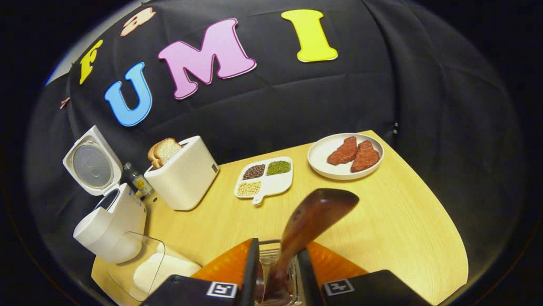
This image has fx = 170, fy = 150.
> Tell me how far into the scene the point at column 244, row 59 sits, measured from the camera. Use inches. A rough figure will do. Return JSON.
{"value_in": 20}
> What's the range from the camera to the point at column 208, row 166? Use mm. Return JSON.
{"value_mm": 523}
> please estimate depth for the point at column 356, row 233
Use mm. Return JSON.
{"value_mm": 223}
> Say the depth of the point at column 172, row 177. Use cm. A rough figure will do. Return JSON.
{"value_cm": 38}
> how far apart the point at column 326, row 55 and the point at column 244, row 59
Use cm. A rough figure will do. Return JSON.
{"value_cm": 30}
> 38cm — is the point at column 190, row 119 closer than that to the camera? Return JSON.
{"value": false}
